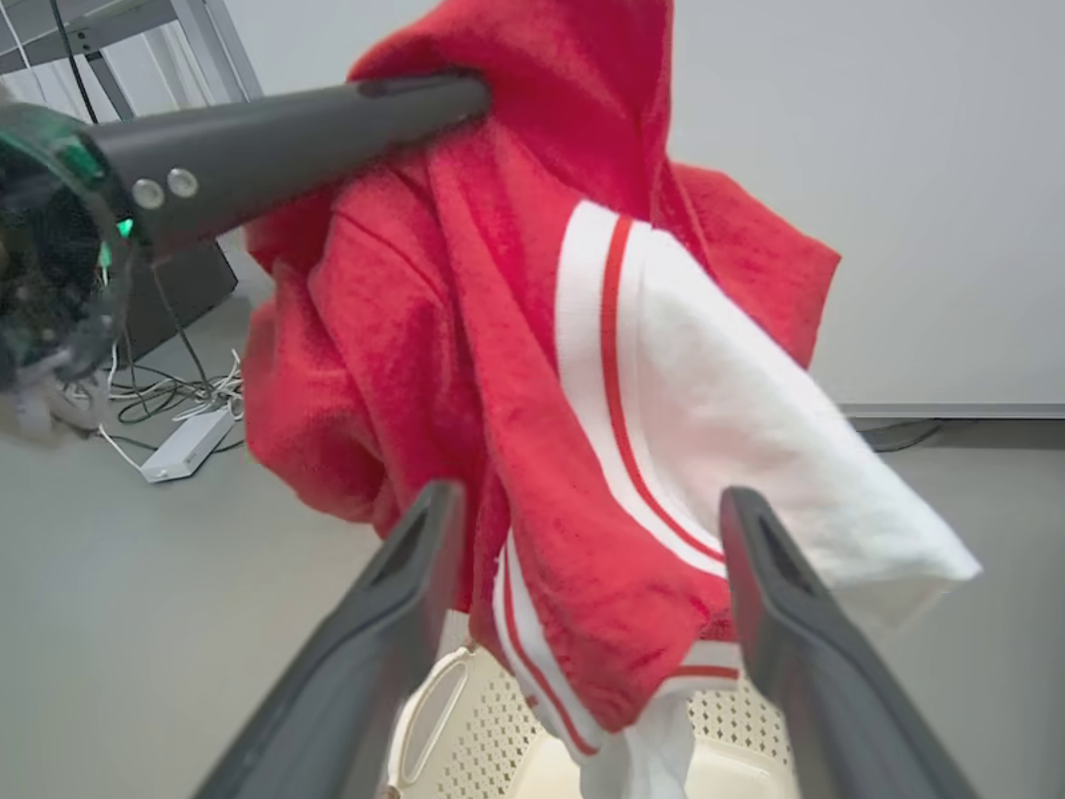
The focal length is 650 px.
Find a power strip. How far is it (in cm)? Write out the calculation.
Pixel: (190, 446)
Edge pixels: (153, 483), (228, 408)
Apparent span = √((228 − 153)² + (483 − 408)²) = 106 px
Physical span ≈ 19.9 cm
Distance = focal length × physical span ÷ apparent span = 650 × 19.9 ÷ 106 = 122.0 cm
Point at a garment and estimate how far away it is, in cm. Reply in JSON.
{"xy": [539, 319], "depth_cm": 13.4}
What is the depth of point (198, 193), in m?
0.110
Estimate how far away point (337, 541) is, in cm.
89.9
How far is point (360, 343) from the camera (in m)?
0.128
